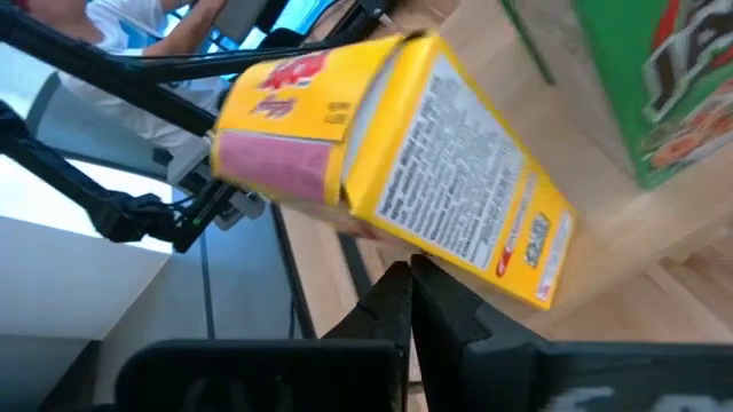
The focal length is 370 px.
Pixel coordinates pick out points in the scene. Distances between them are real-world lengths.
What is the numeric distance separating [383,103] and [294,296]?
0.445m

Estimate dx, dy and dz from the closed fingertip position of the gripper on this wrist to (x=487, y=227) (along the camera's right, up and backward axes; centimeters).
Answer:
(2.4, 1.2, -0.2)

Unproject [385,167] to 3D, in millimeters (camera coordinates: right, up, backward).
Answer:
(3, 8, -80)

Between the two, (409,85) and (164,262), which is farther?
(164,262)

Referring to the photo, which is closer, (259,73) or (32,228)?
(259,73)

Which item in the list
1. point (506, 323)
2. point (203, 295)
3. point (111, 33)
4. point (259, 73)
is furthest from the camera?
point (203, 295)

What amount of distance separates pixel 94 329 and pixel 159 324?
0.987 meters

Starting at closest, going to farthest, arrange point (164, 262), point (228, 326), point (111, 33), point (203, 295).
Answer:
point (111, 33) < point (228, 326) < point (203, 295) < point (164, 262)

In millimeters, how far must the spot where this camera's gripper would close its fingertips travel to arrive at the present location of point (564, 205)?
78

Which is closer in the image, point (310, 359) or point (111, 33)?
point (310, 359)

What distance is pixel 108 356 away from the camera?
11.640 feet

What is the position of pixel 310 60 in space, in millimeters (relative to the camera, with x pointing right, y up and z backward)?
(-16, 38, -95)

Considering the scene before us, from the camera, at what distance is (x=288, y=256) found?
527 millimetres

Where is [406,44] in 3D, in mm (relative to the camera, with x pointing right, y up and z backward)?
(7, 37, -84)

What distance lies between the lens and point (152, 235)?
753 millimetres

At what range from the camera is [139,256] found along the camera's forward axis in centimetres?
317.0

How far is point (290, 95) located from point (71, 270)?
378.6cm

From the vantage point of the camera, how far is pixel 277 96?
97 millimetres

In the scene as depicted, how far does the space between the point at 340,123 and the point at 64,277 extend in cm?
387.0

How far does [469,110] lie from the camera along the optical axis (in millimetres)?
96

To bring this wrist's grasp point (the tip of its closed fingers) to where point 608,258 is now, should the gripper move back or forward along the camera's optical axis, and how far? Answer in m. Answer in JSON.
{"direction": "forward", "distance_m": 0.037}

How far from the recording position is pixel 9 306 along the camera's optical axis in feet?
9.659

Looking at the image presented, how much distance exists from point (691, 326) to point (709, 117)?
18.4 cm

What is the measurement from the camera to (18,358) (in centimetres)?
330.9

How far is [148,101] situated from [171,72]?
0.181 ft

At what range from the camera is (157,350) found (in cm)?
3.5

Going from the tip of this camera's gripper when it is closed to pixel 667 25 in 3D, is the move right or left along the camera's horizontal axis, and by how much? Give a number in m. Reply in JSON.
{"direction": "right", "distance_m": 0.055}
